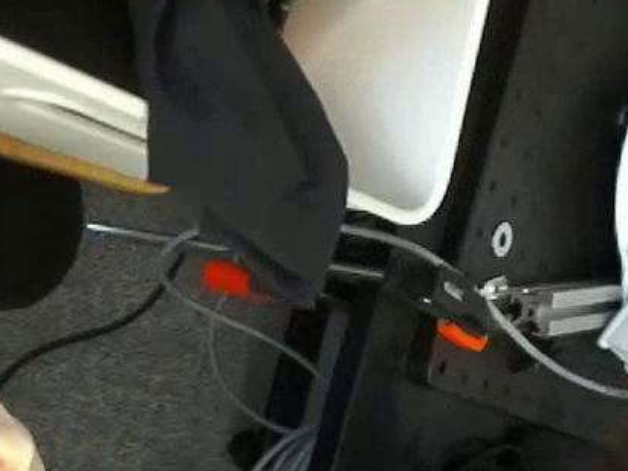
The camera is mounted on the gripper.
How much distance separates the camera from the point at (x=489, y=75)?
628 mm
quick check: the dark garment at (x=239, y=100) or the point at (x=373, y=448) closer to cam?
The dark garment at (x=239, y=100)
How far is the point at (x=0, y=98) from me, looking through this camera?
376 mm
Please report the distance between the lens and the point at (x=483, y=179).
623 mm
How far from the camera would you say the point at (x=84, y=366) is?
1385 mm
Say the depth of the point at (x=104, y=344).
1404 mm
